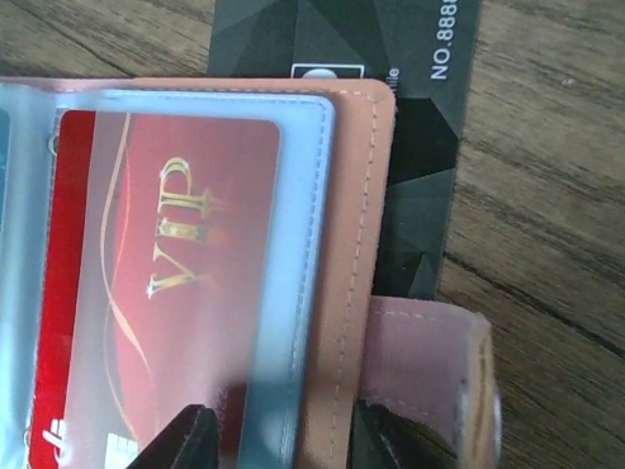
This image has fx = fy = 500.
Of pixel 34,278 and pixel 573,22, the more distant from the viewpoint is pixel 34,278.
The depth of pixel 288,122 is 9.3 cm.
The distance from the camera to pixel 412,304 comes out to 9.2 cm.
From where the picture was taken, pixel 71,251 is about 10.7 cm away.
In this image, the depth of pixel 379,330 is roughly 9.3 cm.
